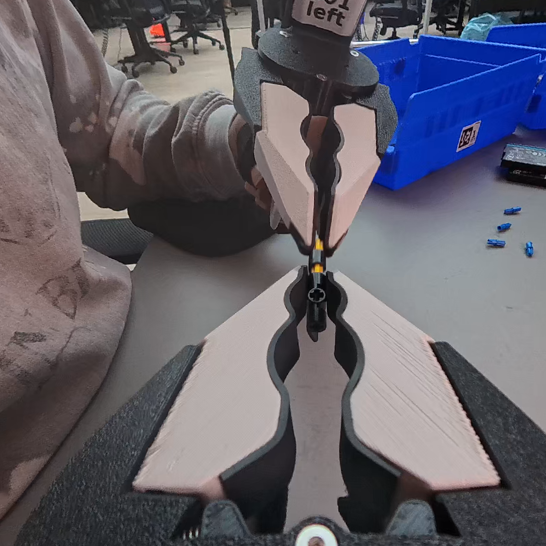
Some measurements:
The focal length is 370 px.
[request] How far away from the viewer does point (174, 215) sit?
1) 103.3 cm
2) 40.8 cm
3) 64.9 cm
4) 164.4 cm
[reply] 2)
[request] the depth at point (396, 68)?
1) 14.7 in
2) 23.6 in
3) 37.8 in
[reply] 2)
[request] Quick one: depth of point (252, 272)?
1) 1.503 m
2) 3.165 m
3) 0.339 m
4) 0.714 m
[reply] 3)
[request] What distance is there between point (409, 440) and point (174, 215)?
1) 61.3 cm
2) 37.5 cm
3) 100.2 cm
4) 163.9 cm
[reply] 2)
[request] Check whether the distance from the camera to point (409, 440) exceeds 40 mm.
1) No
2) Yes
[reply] 2)
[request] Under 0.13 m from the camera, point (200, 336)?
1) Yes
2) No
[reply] 2)
